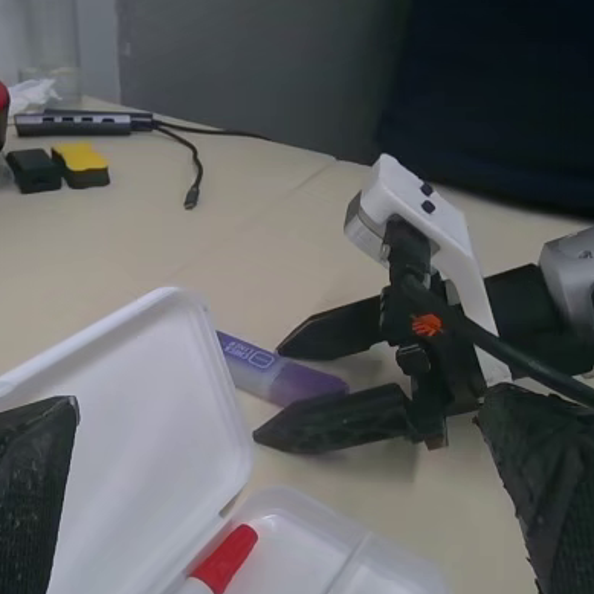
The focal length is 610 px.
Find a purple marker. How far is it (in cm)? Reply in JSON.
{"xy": [271, 376], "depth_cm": 30.5}
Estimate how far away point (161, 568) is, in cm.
21.1
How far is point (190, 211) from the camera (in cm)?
49.5
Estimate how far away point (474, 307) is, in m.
0.241
